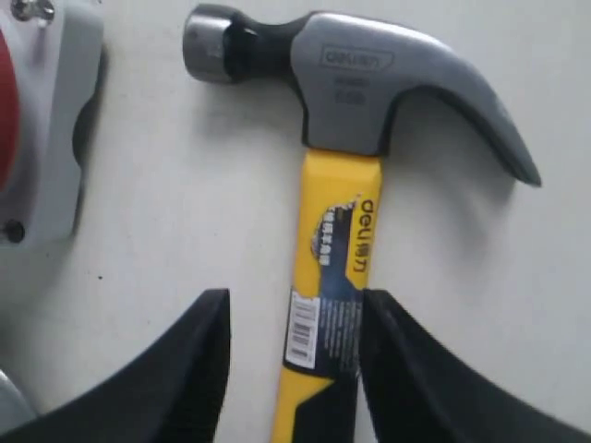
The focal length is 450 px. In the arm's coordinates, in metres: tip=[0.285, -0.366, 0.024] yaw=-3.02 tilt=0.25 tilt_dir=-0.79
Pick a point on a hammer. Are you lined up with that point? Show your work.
Hammer: pixel (339, 226)
Where the gripper would land: (308, 298)
Offset right in the picture: about 0.009 m
Offset up in the picture: about 0.022 m
Picture right, in the arm's axes = (cos(yaw), sin(yaw)) = (cos(-3.02), sin(-3.02)) = (-0.993, -0.121)
Picture up, in the arm's axes = (-sin(yaw), cos(yaw)) = (0.121, -0.993)
Move = offset right * picture right + offset up * picture up = 0.009 * (-0.993, -0.121) + 0.022 * (0.121, -0.993) = (-0.006, -0.023) m
Target = tip + move = (0.285, -0.366) + (-0.006, -0.023) = (0.279, -0.389) m
Length of the move = sqrt((-0.006)^2 + (-0.023)^2) = 0.024 m
Lined up (within 0.02 m)? 0.024 >= 0.02, so no
